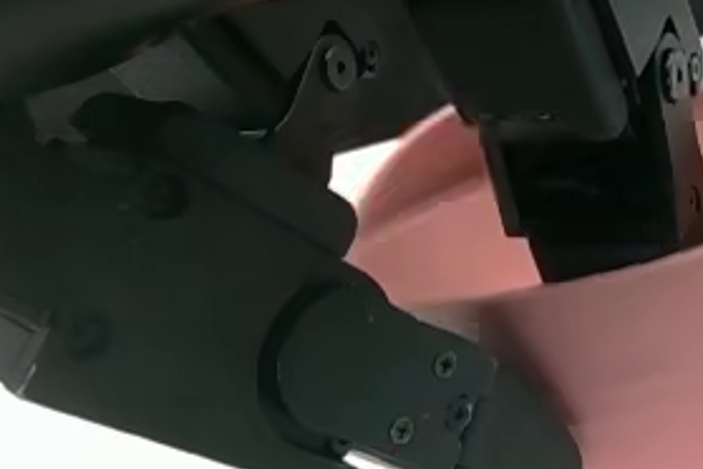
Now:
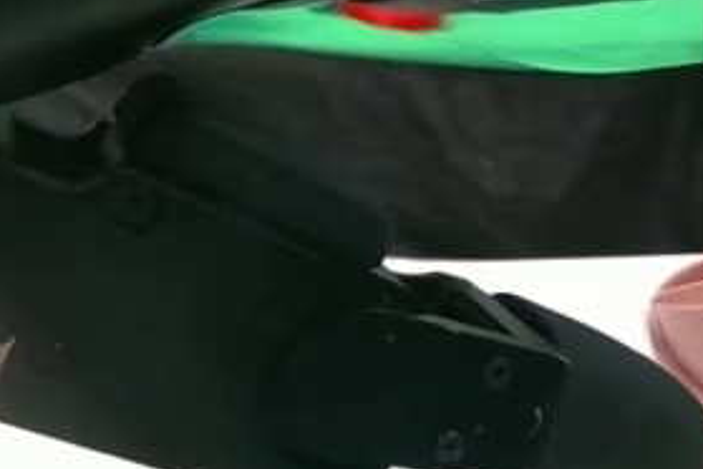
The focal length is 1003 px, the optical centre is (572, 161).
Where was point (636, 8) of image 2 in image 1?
out of view
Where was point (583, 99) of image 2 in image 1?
out of view
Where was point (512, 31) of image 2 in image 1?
out of view
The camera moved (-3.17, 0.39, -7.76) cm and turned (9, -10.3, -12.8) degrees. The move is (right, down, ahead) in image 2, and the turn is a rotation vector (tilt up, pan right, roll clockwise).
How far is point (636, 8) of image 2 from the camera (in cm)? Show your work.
Match in image 1: out of view, so can't triangulate
Depth ≈ 91.0 cm
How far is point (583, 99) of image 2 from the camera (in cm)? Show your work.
Match in image 1: out of view, so can't triangulate
Depth ≈ 84.4 cm
